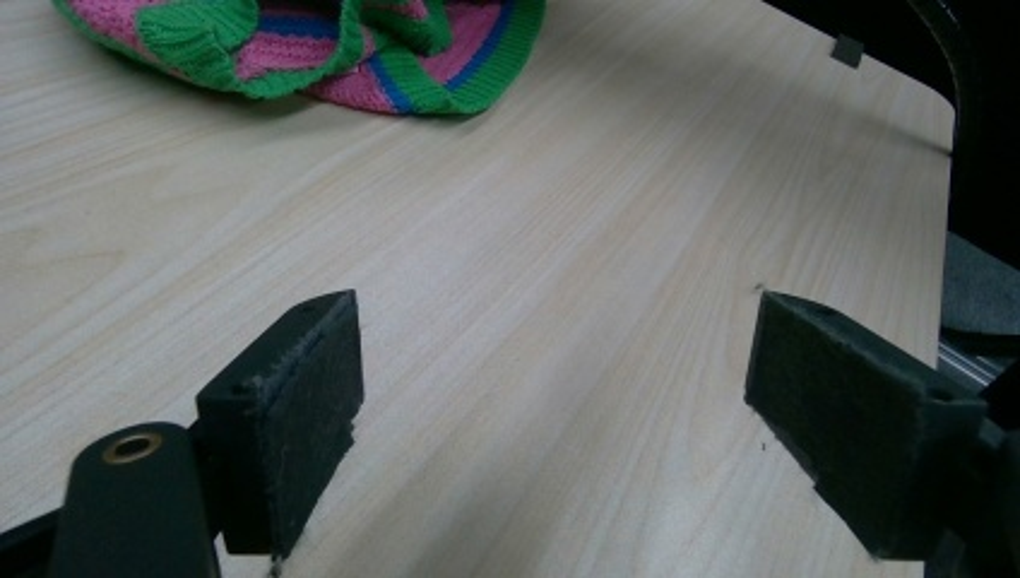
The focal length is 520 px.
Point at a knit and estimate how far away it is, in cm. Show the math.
Position in the image: (395, 56)
Edges: (135, 57), (525, 57)
Size in the image = 525 - 135 = 390 px
Physical size ~ 16.3 cm
Depth = focal length * physical size / size in the image = 520 * 16.3 / 390 = 21.7 cm
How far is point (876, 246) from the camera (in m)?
0.24
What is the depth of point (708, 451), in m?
0.16
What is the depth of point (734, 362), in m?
0.18
